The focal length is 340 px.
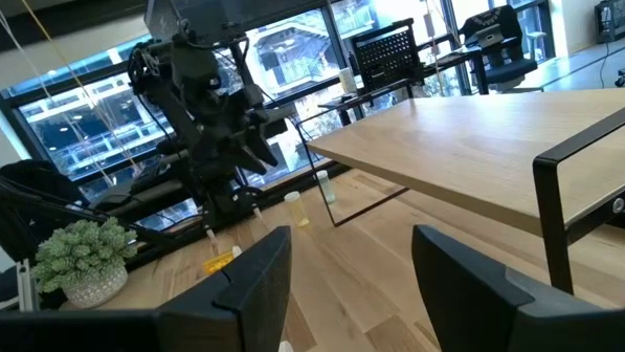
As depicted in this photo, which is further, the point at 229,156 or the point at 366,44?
the point at 366,44

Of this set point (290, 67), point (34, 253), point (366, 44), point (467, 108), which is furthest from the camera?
point (290, 67)

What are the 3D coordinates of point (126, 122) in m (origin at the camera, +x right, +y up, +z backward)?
(-1.897, 0.548, -3.511)

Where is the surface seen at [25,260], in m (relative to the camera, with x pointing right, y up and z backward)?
(-0.531, -0.156, -0.638)

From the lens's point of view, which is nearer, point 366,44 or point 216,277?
point 216,277

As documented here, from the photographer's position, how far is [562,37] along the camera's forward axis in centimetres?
415.2

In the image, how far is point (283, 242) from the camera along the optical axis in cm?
9.1

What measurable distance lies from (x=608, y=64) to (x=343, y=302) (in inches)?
183.11

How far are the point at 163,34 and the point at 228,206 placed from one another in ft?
2.652

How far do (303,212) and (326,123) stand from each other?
2696mm

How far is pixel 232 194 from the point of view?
753 mm

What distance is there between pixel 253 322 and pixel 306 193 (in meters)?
0.699

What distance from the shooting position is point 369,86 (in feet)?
7.856

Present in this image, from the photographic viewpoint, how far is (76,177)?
11.477 ft

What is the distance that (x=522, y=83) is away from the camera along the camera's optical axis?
3.773 metres

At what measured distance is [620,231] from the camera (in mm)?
332

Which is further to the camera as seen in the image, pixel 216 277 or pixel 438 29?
pixel 438 29

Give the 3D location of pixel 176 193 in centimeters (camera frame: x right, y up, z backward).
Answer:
(-41.7, -5.3, -105.3)

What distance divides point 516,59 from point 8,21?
15.490ft

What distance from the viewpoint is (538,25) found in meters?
4.088

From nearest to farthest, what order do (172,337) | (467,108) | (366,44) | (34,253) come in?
(172,337)
(467,108)
(34,253)
(366,44)

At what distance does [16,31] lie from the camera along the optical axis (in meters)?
3.155

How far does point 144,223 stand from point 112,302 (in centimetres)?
52.2
